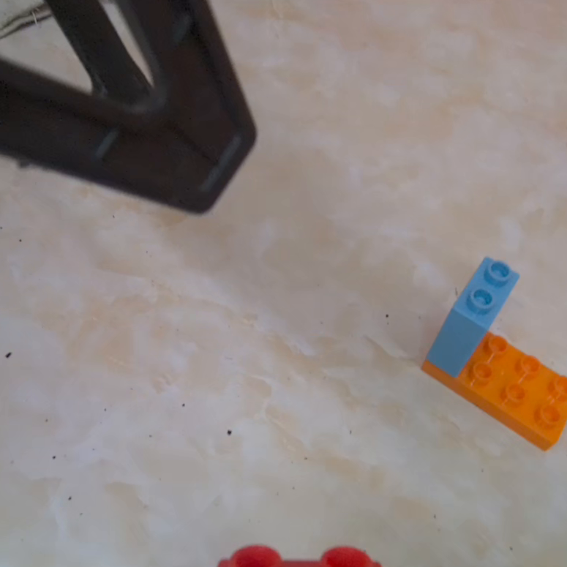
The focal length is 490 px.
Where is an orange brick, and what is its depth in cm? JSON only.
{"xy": [506, 382], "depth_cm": 22.3}
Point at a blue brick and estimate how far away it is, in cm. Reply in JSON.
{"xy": [492, 285], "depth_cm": 20.0}
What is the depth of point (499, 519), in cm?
20.4
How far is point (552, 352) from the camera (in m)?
0.245
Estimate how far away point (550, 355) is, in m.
0.244
